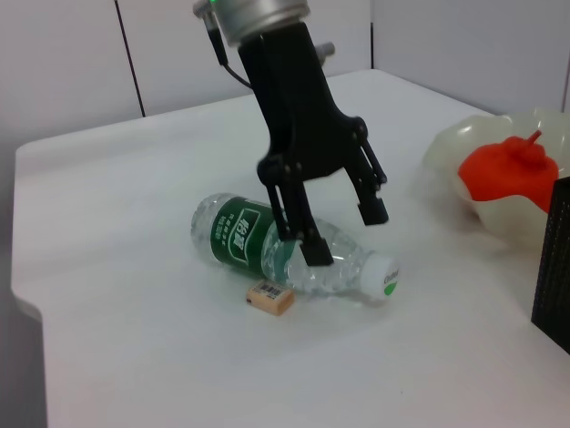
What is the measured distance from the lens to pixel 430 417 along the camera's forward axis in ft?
1.074

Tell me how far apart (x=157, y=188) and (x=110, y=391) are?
1.021ft

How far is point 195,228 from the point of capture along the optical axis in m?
0.473

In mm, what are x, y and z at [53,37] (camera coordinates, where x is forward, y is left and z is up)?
(776, 322, 245)

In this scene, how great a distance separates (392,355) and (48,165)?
1.806 feet

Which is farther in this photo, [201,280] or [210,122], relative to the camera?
[210,122]

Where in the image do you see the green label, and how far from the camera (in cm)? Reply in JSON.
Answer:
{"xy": [239, 234], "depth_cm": 43.8}

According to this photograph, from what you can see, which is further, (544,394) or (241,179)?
(241,179)

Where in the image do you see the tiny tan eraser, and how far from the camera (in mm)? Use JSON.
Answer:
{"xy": [270, 297], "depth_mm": 420}

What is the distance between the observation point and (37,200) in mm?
641

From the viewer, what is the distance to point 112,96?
0.844m

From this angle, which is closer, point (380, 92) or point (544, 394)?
point (544, 394)

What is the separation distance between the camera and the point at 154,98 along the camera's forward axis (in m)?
0.871

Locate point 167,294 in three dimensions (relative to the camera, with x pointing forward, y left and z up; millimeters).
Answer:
(459, 97, -67)

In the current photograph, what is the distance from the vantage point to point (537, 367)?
1.156 feet

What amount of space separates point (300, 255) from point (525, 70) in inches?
16.63

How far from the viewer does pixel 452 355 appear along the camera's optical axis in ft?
1.209

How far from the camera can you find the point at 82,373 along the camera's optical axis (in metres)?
0.389

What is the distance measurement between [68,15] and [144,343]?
552 mm
